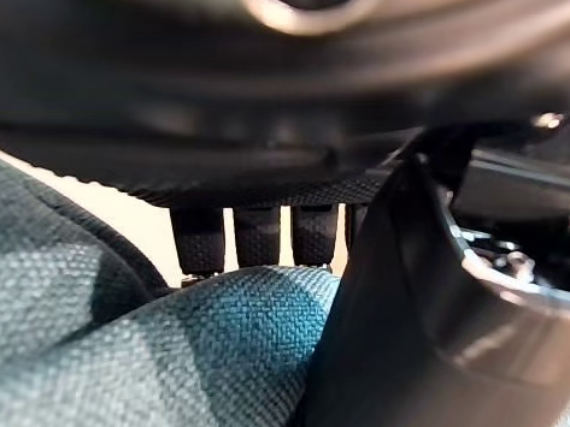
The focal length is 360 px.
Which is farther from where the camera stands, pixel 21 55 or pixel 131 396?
pixel 131 396

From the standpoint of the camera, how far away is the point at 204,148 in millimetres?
65

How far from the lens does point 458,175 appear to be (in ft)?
0.219

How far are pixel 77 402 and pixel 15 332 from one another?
0.059 ft

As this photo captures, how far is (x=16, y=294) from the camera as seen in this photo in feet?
0.235

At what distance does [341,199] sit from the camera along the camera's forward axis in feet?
0.290

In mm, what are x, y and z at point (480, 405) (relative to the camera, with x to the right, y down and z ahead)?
(34, 34, 62)

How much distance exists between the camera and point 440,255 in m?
0.061

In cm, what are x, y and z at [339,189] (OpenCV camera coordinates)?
(1.3, -0.6, 8.7)

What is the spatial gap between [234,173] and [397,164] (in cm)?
3.3

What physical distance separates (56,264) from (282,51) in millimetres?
64

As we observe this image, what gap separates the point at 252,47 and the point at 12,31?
0.103ft

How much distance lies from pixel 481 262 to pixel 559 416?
0.037 meters

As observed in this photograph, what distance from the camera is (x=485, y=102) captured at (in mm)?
57

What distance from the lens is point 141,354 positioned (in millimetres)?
75

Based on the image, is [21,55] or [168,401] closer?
[21,55]

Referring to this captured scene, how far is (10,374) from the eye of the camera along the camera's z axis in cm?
6.5

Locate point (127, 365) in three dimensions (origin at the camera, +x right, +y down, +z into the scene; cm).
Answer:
(-3.3, 3.2, 7.4)

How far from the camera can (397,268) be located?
0.067 m

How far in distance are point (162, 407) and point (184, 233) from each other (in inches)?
2.50
